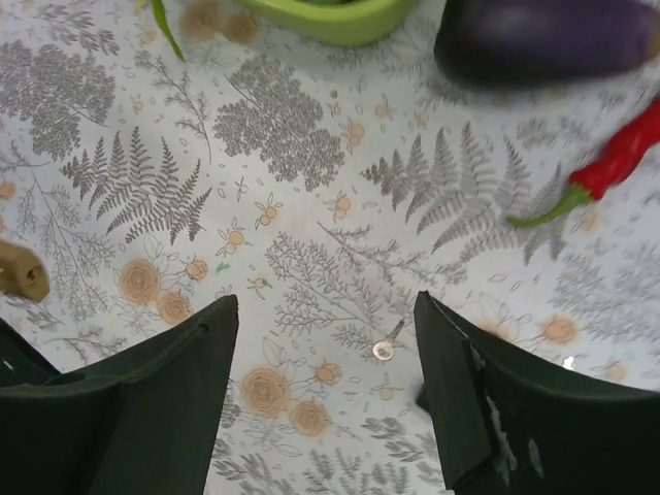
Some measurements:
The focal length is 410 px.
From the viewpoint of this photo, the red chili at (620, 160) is 26.5 cm away.
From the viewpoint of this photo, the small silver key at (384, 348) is 31.0 cm away.
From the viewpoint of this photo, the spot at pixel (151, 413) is 7.7 cm away.
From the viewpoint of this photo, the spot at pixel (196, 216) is 34.8 cm away.
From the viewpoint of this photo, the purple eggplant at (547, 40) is 24.0 cm away.
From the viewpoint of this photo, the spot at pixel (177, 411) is 9.0 cm away.
